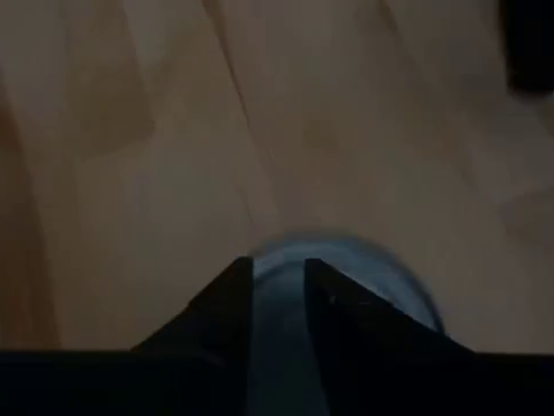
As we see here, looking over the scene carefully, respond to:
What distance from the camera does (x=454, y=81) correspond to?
0.19 metres

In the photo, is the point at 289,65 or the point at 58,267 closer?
the point at 58,267

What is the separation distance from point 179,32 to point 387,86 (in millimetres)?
117

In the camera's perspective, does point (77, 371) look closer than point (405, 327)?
Yes

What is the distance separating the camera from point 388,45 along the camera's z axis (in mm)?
200

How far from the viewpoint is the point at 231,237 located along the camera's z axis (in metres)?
0.17

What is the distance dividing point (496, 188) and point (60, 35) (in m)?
0.25

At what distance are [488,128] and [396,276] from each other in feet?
0.28

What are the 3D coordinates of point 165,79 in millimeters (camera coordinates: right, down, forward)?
(-60, -69, 198)

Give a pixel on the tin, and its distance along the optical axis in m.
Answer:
(387, 279), 0.167 m

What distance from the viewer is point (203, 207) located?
178 millimetres

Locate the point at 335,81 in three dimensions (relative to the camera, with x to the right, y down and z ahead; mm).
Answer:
(30, -65, 195)

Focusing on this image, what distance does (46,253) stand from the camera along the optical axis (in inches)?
6.79

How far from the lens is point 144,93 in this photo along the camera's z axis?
0.643ft

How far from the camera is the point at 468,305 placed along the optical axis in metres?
0.16

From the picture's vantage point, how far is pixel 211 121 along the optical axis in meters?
0.19

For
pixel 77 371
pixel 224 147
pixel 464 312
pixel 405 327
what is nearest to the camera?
pixel 77 371

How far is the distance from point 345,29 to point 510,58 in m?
0.08
